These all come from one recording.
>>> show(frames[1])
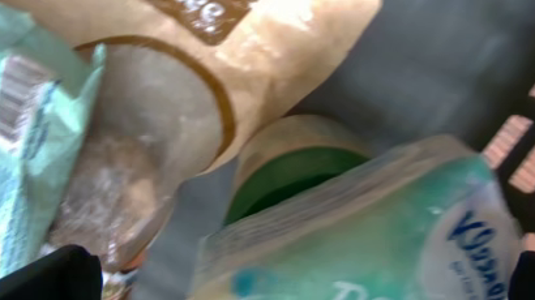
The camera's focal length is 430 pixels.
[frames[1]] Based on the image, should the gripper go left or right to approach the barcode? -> Left.
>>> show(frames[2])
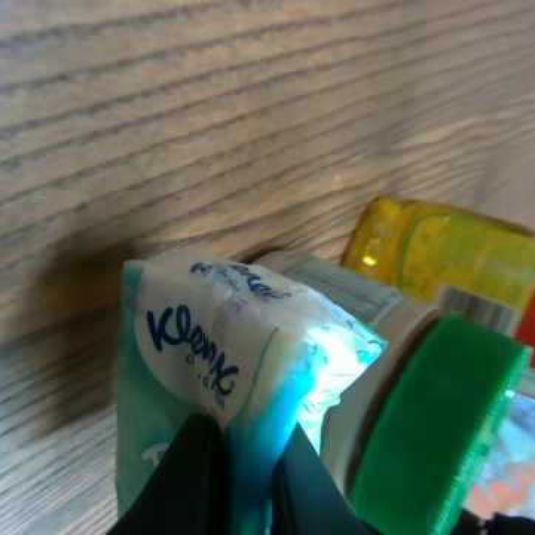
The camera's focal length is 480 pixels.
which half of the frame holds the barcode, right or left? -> Right.
